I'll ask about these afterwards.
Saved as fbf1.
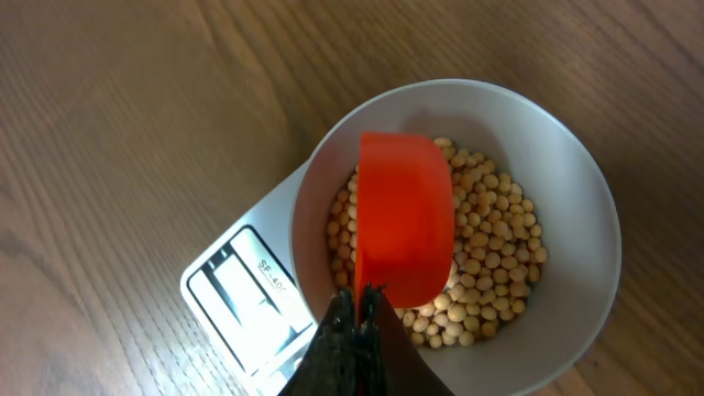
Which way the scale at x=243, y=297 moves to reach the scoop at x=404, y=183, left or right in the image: right.
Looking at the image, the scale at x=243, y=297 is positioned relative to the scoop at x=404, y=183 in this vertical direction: down.
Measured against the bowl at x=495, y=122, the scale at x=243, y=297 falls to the left in the image.
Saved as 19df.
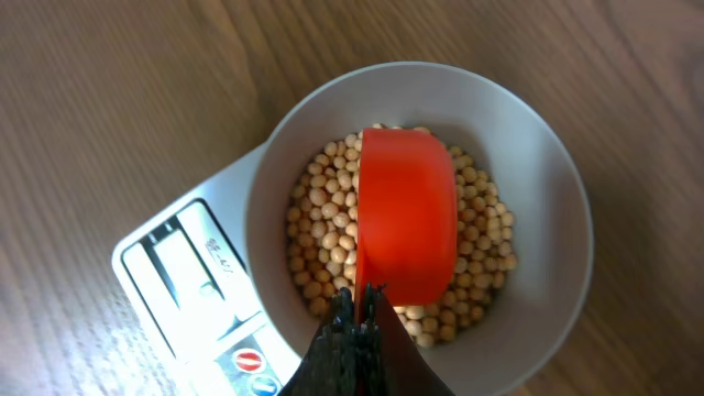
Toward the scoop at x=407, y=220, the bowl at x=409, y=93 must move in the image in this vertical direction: down.
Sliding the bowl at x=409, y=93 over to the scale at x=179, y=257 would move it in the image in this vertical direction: down.
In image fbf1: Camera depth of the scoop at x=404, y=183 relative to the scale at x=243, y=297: closer.
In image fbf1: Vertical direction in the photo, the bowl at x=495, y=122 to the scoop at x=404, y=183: down.
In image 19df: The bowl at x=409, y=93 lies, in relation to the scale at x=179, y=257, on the right side of it in the image.
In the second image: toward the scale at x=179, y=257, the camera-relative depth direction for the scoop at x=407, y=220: farther
